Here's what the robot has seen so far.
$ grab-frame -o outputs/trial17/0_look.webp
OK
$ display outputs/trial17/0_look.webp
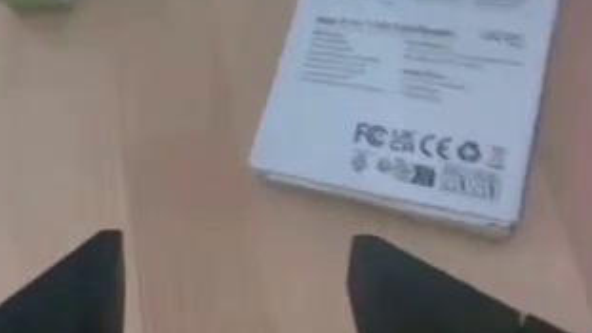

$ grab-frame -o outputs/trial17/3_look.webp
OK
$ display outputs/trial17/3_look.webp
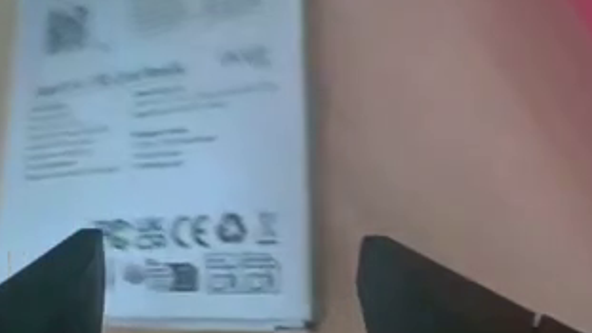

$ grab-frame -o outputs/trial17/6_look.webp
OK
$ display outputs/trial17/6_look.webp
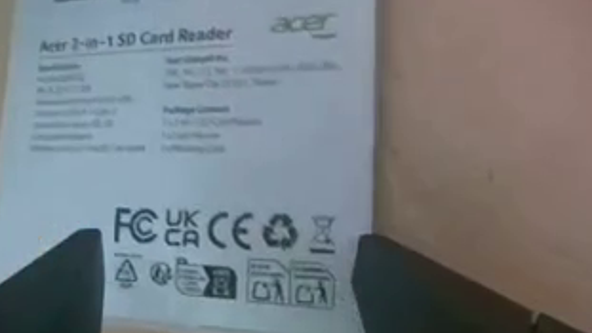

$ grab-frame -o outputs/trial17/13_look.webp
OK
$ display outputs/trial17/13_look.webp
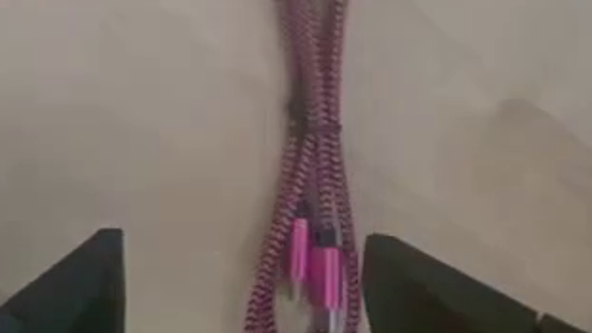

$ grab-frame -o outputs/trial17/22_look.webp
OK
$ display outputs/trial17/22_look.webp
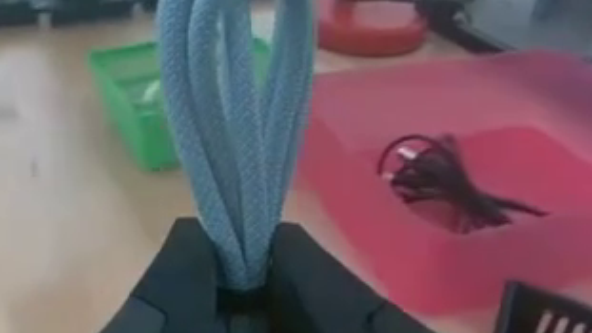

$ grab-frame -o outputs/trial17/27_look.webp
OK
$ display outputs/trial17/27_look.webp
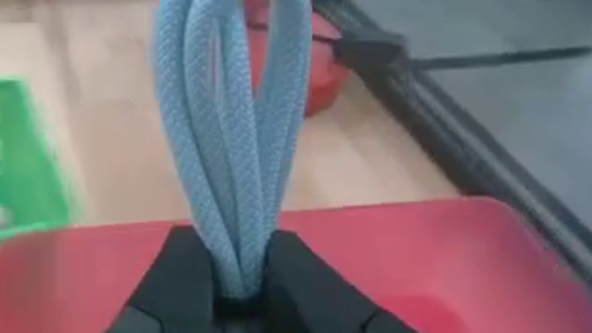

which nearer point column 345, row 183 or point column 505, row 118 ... point column 345, row 183
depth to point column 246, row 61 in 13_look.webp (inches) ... 7.0
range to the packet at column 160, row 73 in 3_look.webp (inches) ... 5.8
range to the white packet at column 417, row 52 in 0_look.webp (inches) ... 8.2
